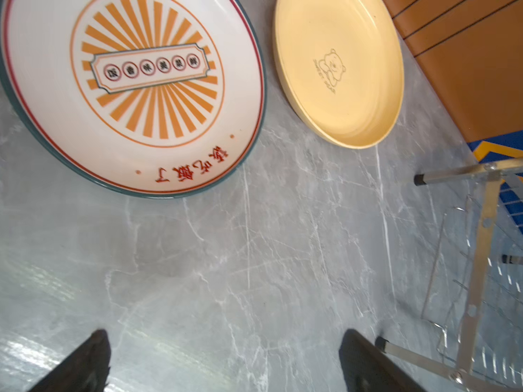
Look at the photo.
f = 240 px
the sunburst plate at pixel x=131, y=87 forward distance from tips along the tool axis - 15.5 centimetres
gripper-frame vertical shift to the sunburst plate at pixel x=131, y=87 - up by 8.3 centimetres
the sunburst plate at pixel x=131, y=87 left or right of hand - left
